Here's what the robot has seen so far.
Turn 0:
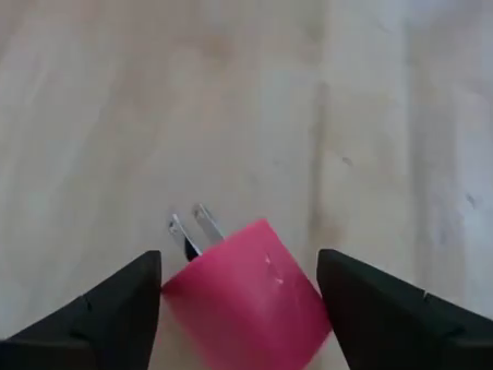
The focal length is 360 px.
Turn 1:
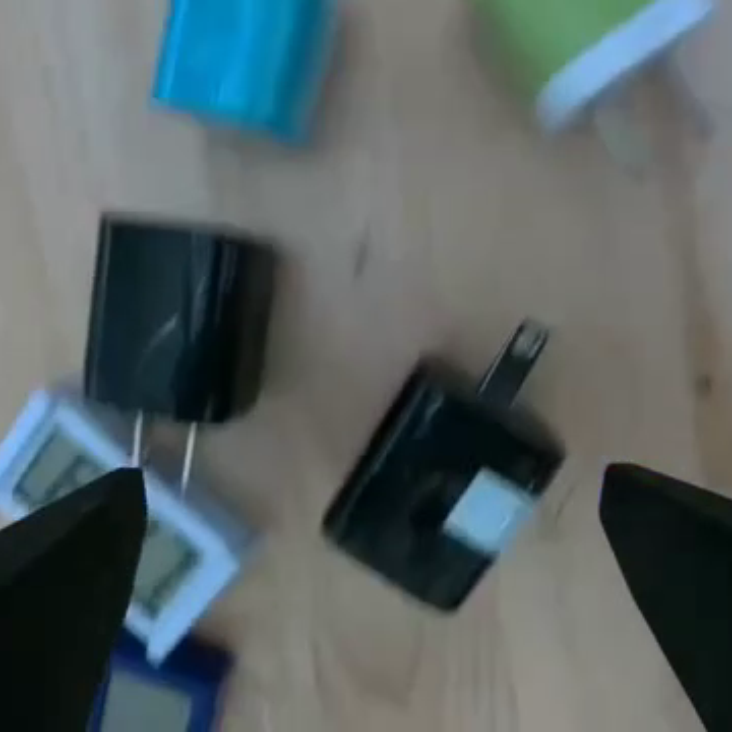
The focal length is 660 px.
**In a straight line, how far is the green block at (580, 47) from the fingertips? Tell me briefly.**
Approximately 8.3 centimetres.

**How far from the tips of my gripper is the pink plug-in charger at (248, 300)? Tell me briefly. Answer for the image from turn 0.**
About 1.7 centimetres straight-line.

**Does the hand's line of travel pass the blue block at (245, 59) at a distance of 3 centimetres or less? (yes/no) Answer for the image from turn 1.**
no

